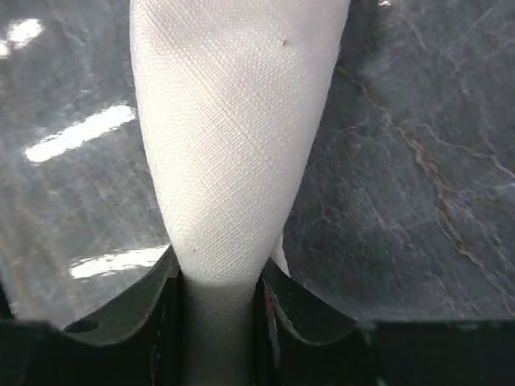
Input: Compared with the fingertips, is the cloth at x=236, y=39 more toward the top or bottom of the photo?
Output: Top
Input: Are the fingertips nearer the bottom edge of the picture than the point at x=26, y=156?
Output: Yes
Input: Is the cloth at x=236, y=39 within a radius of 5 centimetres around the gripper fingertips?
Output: No
